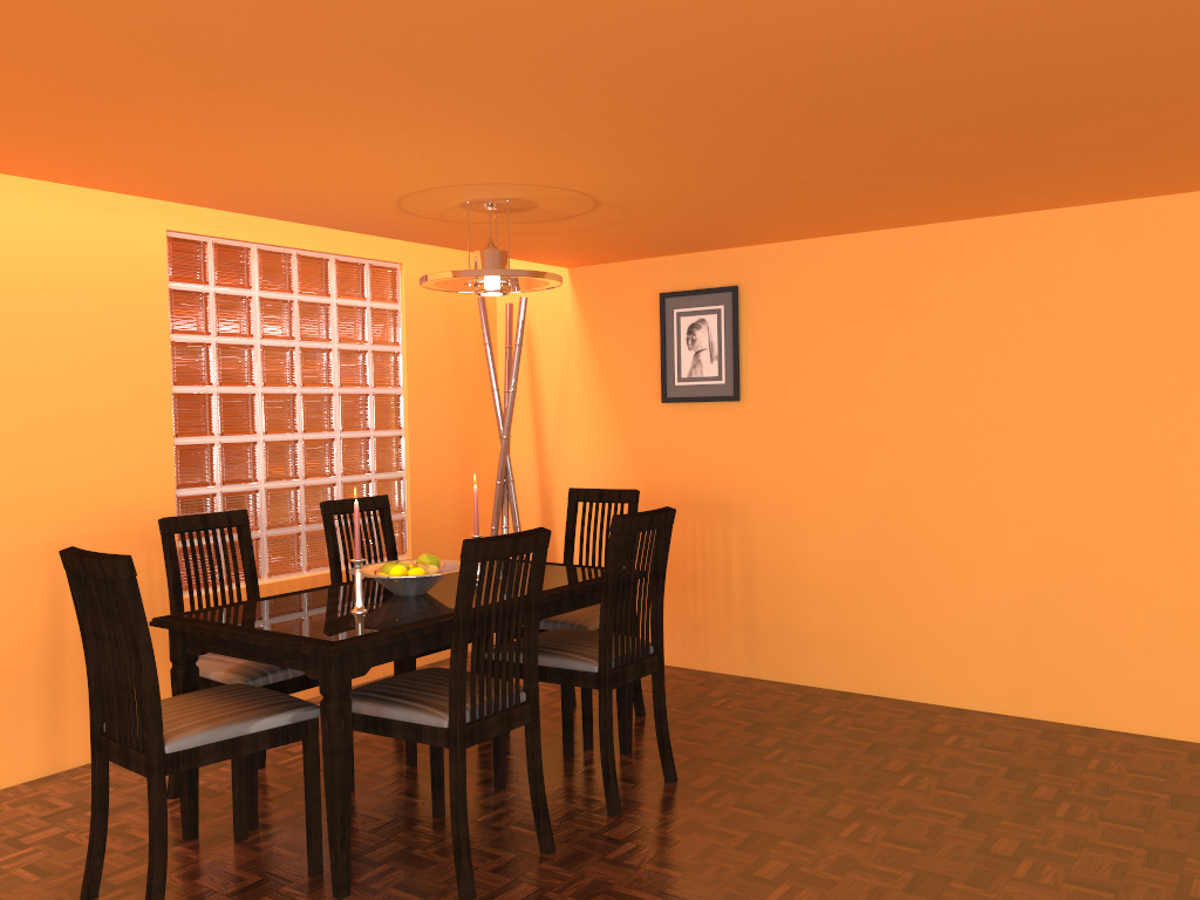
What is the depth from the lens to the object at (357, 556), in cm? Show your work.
Edge pixels: (356, 498), (359, 616)
Actual size across the view ≈ 30.1 cm
Size in the image = √((359 - 356)² + (616 - 498)²) = 118 px
Focal length ≈ 1040 px
Depth = focal length · actual size / size in the image = 1040 · 30.1 / 118 = 265.3 cm
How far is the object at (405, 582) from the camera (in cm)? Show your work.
Edge pixels: (363, 576), (458, 571)
Actual size across the view ≈ 26.8 cm
Size in the image = √((458 - 363)² + (576 - 571)²) = 95 px
Depth = focal length · actual size / size in the image = 1040 · 26.8 / 95 = 293.4 cm
